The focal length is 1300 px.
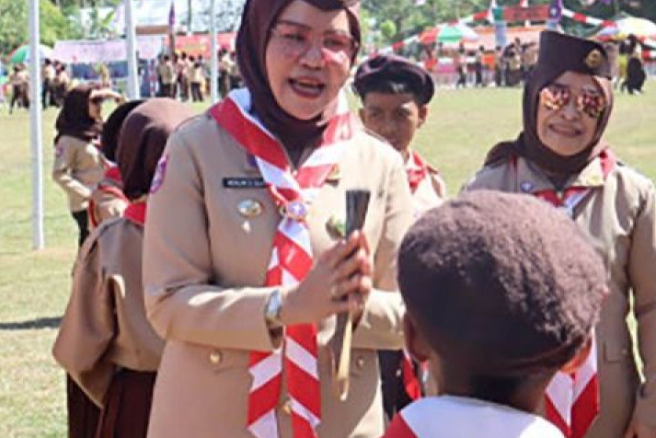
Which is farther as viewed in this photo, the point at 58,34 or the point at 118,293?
the point at 58,34

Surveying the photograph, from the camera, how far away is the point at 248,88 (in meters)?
3.37

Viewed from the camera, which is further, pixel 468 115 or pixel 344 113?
pixel 468 115

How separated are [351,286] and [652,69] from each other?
49.3 metres

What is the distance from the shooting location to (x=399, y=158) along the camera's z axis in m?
3.51

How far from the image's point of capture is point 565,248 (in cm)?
196

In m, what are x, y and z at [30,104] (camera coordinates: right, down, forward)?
(-3.41, -1.32, 14.98)

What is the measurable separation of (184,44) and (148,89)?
56.4 ft

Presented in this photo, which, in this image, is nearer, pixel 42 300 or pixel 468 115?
pixel 42 300

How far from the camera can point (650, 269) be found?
13.5 feet

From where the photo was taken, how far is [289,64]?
3247 millimetres

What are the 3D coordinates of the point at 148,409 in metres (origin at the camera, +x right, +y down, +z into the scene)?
(-0.65, 0.70, 4.73)

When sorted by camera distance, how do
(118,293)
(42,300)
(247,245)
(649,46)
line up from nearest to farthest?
(247,245) → (118,293) → (42,300) → (649,46)

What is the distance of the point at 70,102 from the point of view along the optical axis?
10.2 meters

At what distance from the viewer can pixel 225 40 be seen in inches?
2432

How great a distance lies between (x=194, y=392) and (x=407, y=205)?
75cm

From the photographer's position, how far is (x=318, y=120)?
335 cm

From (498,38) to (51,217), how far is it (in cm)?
4072

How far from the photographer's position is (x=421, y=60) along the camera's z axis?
203 ft

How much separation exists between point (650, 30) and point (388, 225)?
48.2 meters

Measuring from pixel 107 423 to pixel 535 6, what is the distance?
66.4 m

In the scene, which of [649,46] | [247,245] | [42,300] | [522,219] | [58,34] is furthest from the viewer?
[58,34]

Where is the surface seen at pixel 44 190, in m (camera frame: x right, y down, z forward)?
(-4.85, -0.48, 22.32)
